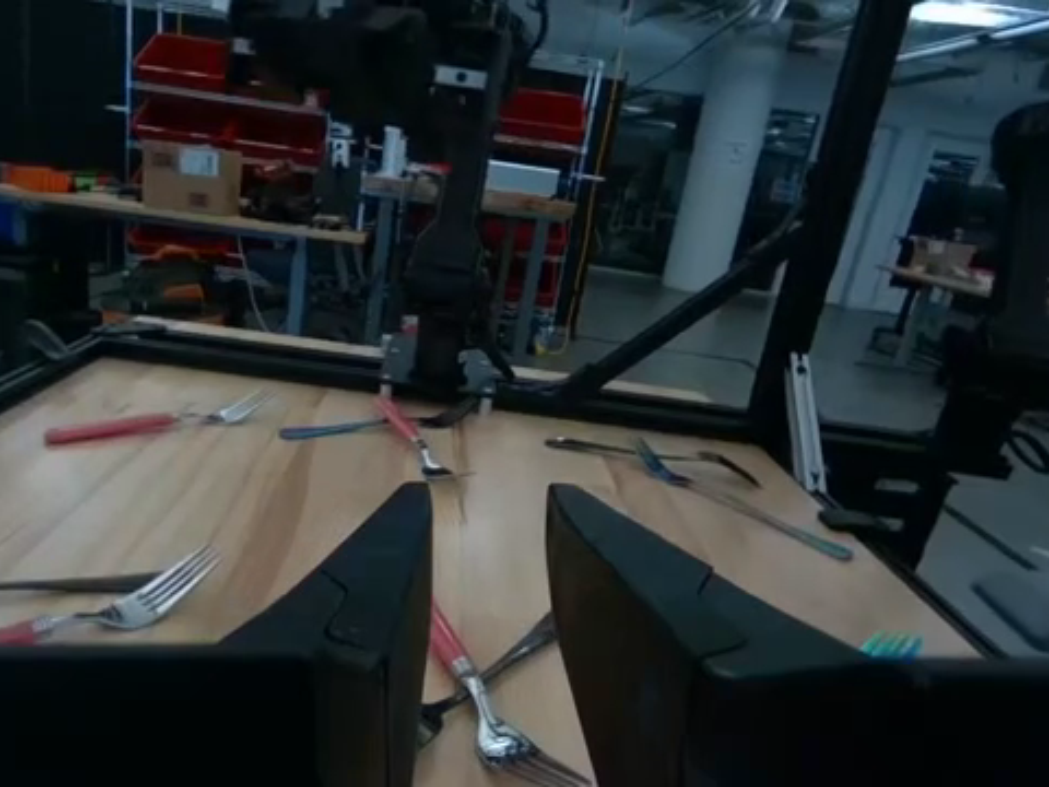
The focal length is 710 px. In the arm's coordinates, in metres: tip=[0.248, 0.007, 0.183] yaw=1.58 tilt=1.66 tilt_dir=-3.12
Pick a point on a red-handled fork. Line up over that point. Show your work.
Red-handled fork: at (510, 753)
Where the gripper would land: below the image
Error right in the image ≈ 0.049 m
Error up in the image ≈ 0.164 m
Image right, in the arm's axes = (cos(yaw), sin(yaw)) = (cos(1.58), sin(1.58)) = (-0.009, 1.000)
Image up, in the arm's axes = (-sin(yaw), cos(yaw)) = (-1.000, -0.009)
Move = error right × image right + error up × image up = 0.049 × (-0.009, 1.000) + 0.164 × (-1.000, -0.009) = (-0.164, 0.048) m
New position = tip + move = (0.248, 0.007) + (-0.164, 0.048) = (0.084, 0.055) m
Length of the move = √((-0.164)² + 0.048²) = 0.171 m
Lined up already (within 0.02 m)? 0.171 ≥ 0.02, so no
